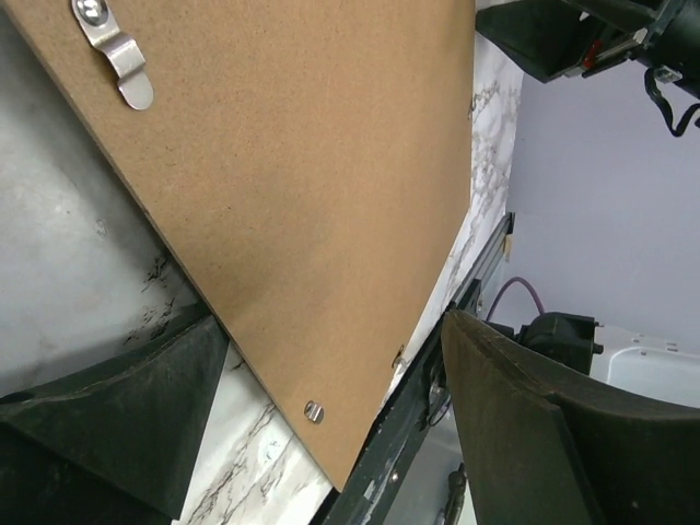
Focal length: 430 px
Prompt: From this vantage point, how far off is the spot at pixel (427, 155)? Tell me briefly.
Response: About 11.9in.

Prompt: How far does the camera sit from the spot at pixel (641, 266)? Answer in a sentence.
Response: It's 26.3in away.

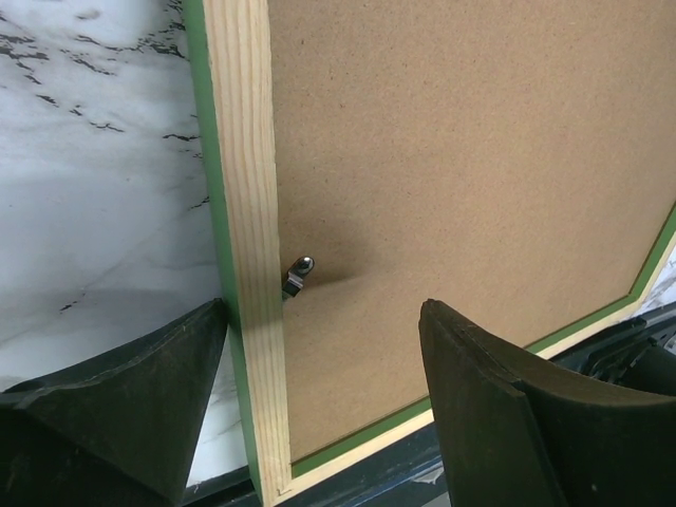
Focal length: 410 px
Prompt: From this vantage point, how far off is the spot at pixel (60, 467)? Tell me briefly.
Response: About 2.5in.

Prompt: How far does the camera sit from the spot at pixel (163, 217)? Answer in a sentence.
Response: It's 4.9in away.

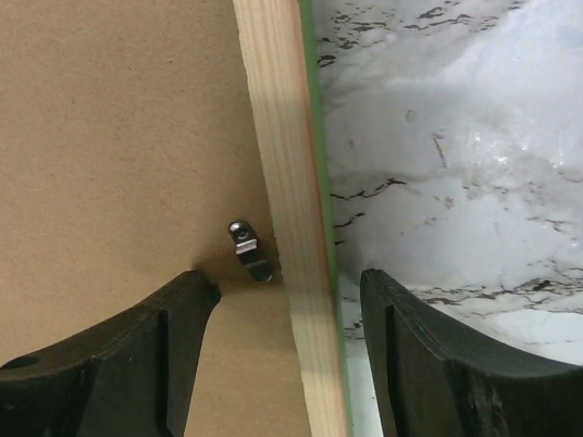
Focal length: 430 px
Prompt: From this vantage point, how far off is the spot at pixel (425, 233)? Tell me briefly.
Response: About 5.5in.

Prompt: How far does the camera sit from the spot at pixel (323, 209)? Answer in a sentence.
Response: It's 5.2in away.

